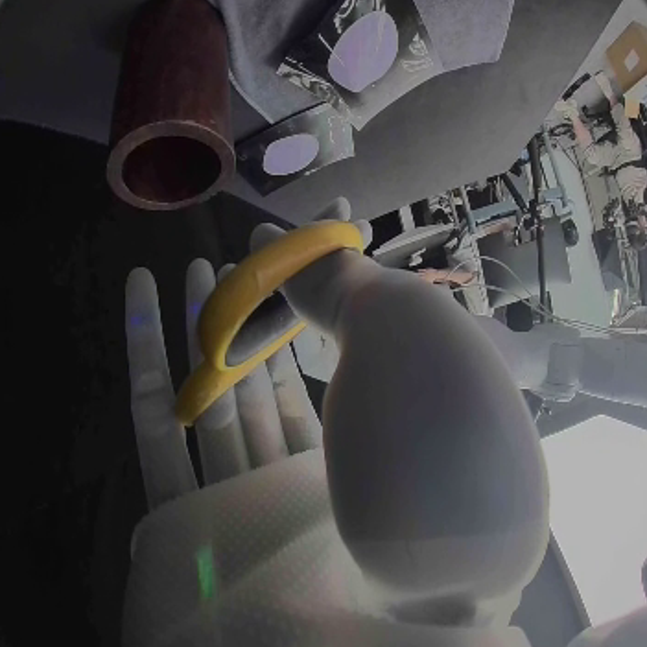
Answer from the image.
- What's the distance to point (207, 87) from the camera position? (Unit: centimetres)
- Maybe 11.5 cm.
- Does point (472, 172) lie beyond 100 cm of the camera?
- No
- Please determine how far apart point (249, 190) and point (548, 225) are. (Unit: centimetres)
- They're about 152.5 cm apart.
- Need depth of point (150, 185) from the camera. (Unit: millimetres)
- It's roughly 150 mm from the lens.
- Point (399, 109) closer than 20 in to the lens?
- Yes
